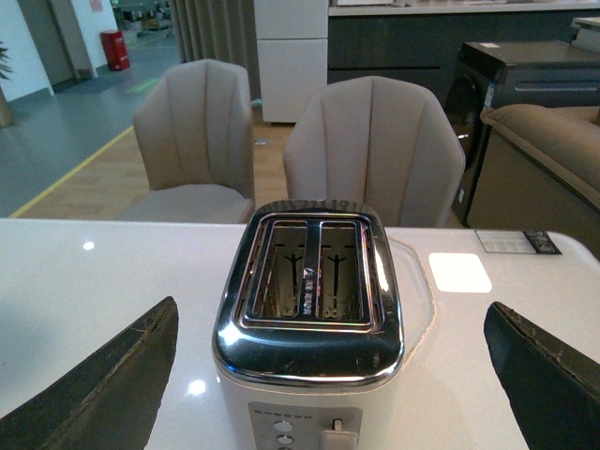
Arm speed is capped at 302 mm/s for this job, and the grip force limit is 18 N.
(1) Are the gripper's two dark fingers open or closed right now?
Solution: Open, with fingers wide apart
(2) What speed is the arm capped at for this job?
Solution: 302 mm/s
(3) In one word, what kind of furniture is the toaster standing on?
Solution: Table
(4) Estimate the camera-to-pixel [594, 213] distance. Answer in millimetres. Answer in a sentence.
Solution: Measured from the camera, pixel [594, 213] is 1094 mm away.
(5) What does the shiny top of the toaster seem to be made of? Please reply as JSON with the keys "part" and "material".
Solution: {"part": "toaster top", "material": "polished metal"}
